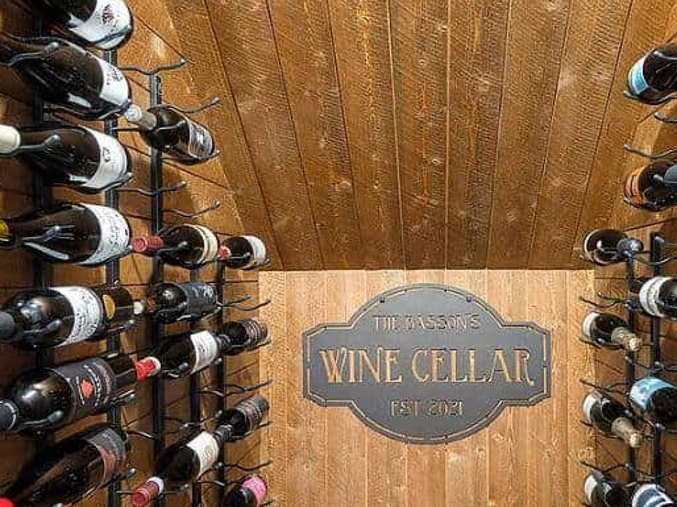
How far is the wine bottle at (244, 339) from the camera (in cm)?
187.8
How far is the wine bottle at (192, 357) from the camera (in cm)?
148.6
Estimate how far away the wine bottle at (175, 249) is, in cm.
151.3
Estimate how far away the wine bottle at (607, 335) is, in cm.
185.5
